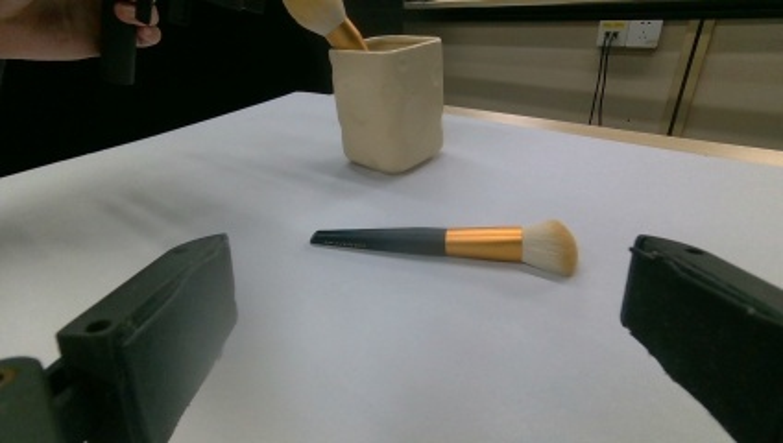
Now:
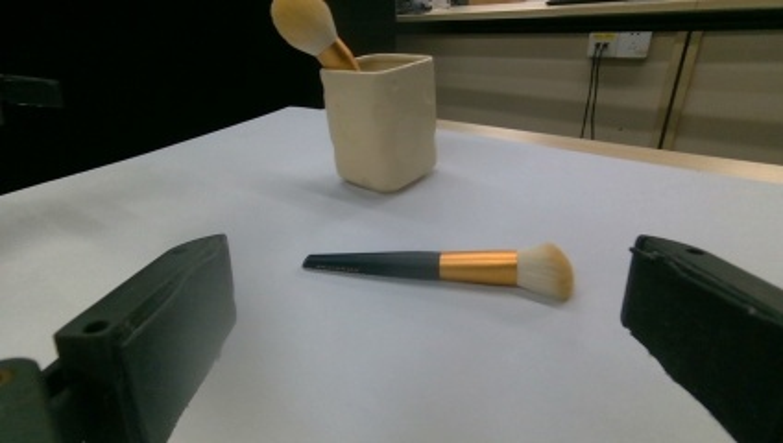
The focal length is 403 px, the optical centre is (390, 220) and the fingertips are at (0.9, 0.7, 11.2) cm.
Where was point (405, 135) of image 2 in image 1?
[412, 117]
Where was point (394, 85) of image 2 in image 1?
[402, 66]
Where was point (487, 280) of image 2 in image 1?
[492, 255]
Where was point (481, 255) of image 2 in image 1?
[486, 231]
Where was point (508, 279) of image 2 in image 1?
[513, 255]
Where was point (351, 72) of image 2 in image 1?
[360, 52]
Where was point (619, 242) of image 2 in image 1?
[623, 222]
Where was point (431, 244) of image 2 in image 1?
[437, 221]
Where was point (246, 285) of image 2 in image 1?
[253, 259]
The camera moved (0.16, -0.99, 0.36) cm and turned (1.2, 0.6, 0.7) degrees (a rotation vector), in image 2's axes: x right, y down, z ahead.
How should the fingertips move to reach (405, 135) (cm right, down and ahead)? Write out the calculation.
Same point in image 1: (412, 117)
Lens distortion: small
With the camera's turn undone = (412, 117) rotated by (-1.2, -0.6, -0.7) degrees = (406, 126)
Disparity in y = 126 − 135 = -9 px, too small to triangulate
Depth by eye ≈ 34.6 cm
Right of the camera = (x − centre x) × depth / focal length = (405 − 390) × 34.6 / 403 = 1.3 cm
Down from the camera = (y − centre y) × depth / focal length = (135 − 220) × 34.6 / 403 = -7.3 cm
Offset = (right, down, depth) − fingertips = (1.3, -7.3, 34.6) − (0.9, 0.7, 11.2) = (0.4, -8.0, 23.4) cm
Would closing now pinch that exact spot? no
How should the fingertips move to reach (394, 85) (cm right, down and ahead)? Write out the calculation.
Same point in image 1: (402, 66)
Lens distortion: small, but the point shifts too little to triangulate reliably
Depth by eye ≈ 31.9 cm
Right of the camera = (x − centre x) × depth / focal length = (394 − 390) × 31.9 / 403 = 0.3 cm
Down from the camera = (y − centre y) × depth / focal length = (85 − 220) × 31.9 / 403 = -10.7 cm
Offset = (right, down, depth) − fingertips = (0.3, -10.7, 31.9) − (0.9, 0.7, 11.2) = (-0.6, -11.4, 20.7) cm
Would closing now pinch that exact spot? no
